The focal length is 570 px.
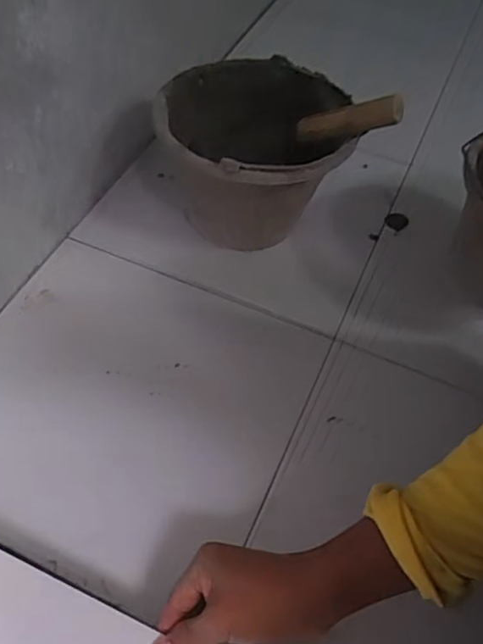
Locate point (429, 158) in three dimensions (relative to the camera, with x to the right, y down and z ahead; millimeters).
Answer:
(516, -448, 1721)

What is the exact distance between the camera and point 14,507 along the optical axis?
21.60 inches

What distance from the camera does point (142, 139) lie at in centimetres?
88.3

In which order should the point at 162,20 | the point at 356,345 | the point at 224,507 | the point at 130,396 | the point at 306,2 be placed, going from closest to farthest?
the point at 224,507
the point at 130,396
the point at 356,345
the point at 162,20
the point at 306,2

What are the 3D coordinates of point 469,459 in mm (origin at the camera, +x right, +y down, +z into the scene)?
(157, 98, 413)

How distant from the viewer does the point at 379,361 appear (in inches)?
28.55

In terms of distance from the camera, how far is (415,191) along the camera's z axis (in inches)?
36.50

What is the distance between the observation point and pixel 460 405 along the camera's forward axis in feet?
2.281

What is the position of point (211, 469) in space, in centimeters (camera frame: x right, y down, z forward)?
(-3.4, 16.1, 60.3)

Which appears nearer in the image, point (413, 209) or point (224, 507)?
point (224, 507)

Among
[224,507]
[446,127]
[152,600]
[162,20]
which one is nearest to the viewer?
[152,600]

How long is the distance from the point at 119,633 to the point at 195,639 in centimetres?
6.3

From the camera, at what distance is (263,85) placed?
2.600 feet

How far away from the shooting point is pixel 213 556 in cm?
43.2

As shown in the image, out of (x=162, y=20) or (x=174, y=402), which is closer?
(x=174, y=402)

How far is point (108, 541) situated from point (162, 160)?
587 mm

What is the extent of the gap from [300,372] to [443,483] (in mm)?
300

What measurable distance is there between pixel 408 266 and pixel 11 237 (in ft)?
1.766

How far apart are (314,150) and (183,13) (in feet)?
2.129

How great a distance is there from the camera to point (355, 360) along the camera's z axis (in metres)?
0.718

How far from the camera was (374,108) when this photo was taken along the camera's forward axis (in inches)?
27.66

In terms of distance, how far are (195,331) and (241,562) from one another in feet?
1.136

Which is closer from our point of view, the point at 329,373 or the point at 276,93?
the point at 329,373
